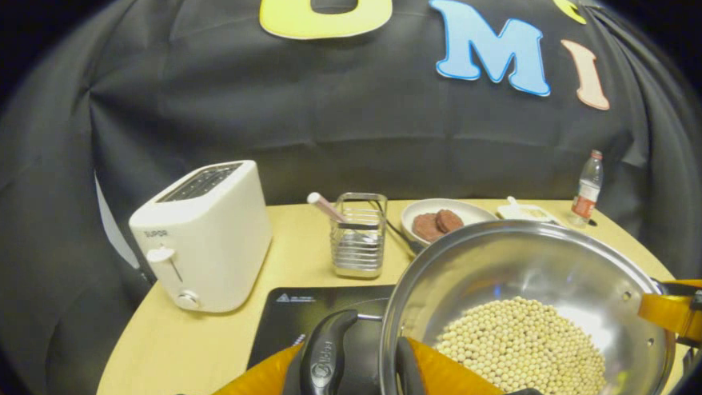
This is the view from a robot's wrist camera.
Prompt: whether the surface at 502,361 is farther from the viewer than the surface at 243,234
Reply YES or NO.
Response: NO

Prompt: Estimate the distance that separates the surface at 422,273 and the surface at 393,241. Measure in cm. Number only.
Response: 30.1

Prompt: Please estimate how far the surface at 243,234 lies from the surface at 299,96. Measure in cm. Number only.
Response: 36.3

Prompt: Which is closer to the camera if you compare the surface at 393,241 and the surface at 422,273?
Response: surface at 422,273

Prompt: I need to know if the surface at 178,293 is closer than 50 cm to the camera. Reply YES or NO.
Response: YES

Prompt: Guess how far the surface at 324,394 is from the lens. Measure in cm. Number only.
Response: 7.9

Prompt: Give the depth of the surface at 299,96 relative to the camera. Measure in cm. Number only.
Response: 51.8

